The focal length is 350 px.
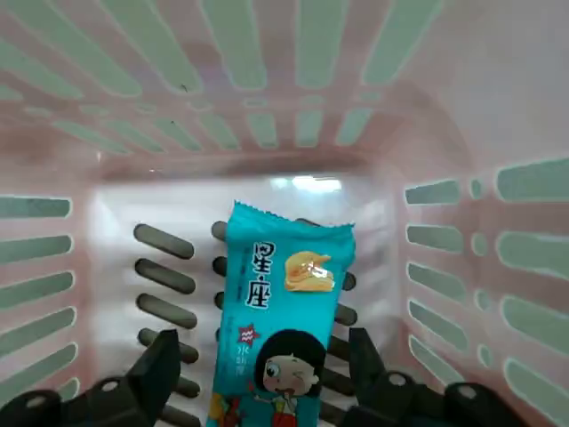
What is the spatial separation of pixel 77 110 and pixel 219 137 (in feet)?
0.164

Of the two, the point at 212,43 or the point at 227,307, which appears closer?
the point at 212,43

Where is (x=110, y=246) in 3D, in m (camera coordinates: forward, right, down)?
(0.176, -0.090, 0.016)

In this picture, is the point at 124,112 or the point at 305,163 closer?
the point at 124,112

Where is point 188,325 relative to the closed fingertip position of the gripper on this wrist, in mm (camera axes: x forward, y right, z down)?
(22, -42, 2)

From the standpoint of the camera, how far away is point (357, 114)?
11.4 centimetres

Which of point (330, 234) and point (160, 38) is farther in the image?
point (330, 234)

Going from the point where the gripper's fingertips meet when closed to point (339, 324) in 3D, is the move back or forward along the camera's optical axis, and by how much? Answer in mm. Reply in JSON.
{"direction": "forward", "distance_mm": 20}

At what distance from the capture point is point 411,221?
0.490 feet

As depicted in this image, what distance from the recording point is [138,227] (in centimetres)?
17.8

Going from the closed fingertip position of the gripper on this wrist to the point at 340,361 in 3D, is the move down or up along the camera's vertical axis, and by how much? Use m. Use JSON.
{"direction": "down", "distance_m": 0.020}

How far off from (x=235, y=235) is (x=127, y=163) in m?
0.069

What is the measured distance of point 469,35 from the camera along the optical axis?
6.5 centimetres

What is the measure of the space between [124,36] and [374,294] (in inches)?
5.96

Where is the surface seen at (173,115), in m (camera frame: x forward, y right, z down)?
(0.111, -0.036, -0.032)

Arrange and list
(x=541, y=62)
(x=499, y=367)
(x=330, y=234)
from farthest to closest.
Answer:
1. (x=330, y=234)
2. (x=499, y=367)
3. (x=541, y=62)

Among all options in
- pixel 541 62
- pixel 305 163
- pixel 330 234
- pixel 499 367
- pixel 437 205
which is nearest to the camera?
pixel 541 62

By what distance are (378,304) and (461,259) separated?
0.071 m

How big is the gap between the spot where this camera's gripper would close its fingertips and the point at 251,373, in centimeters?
1.9

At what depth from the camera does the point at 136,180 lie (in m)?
0.176

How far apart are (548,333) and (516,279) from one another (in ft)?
0.045

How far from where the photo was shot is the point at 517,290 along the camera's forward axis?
0.084m

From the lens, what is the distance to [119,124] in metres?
0.118

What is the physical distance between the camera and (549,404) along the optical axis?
0.076 meters

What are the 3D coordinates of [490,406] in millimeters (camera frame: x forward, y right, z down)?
(86, 52, 49)

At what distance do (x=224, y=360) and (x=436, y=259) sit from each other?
0.304 ft

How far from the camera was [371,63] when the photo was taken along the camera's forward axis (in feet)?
0.262
